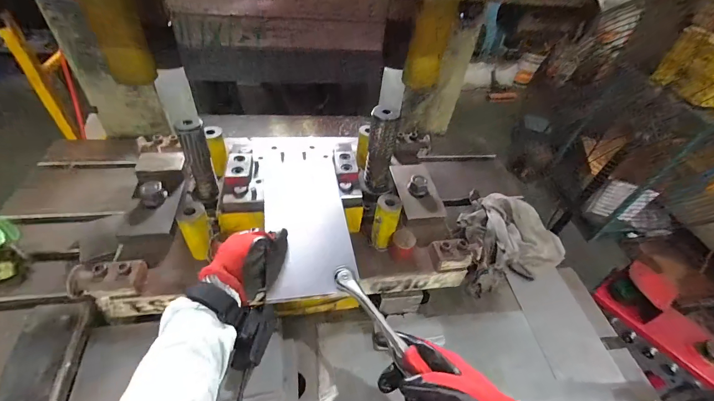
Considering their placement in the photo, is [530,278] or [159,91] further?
[159,91]

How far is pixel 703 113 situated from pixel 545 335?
5.631ft

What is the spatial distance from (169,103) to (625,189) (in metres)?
2.52

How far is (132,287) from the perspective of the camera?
47.3 centimetres

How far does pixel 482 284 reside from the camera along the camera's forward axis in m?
0.71

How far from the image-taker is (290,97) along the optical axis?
2.14 m

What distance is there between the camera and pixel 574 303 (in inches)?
27.41

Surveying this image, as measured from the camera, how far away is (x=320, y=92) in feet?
7.10

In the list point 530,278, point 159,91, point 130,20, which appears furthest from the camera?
point 159,91

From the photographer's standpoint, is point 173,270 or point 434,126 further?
point 434,126

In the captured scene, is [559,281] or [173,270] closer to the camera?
[173,270]

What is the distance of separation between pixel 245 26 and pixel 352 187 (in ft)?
0.95

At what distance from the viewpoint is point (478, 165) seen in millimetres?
931

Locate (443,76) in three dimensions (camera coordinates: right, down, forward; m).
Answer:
(0.246, -0.354, 0.954)

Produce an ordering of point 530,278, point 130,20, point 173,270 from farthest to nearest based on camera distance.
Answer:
point 530,278 → point 173,270 → point 130,20

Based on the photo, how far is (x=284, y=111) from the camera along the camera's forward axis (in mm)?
2165

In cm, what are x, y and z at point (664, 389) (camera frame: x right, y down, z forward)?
(89.1, 54.7, 96.8)

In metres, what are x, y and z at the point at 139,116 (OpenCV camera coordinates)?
(-0.608, -0.236, 0.934)

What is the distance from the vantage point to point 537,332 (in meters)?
0.66

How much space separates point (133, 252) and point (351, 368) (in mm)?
409

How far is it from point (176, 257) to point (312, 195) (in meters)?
0.24

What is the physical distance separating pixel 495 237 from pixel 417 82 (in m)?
0.50

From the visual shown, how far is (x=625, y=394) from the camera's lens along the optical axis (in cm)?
58.5
